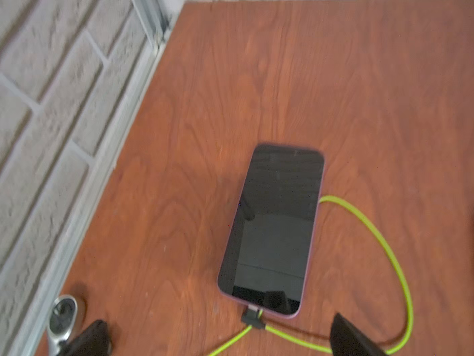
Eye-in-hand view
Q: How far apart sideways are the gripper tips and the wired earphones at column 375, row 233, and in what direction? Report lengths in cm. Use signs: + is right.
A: 13.5
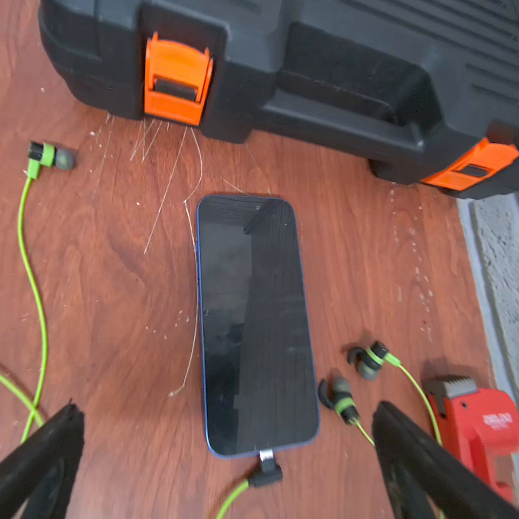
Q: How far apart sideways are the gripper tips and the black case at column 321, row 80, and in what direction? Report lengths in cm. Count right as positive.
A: 6.1
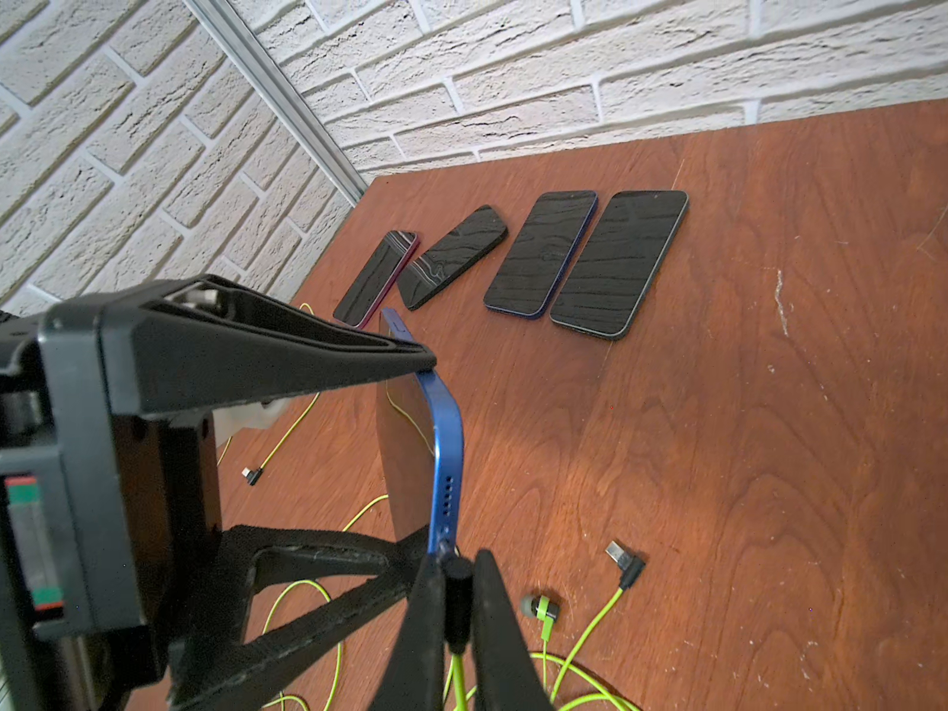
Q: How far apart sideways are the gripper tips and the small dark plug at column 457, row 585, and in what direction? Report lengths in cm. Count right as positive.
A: -0.1
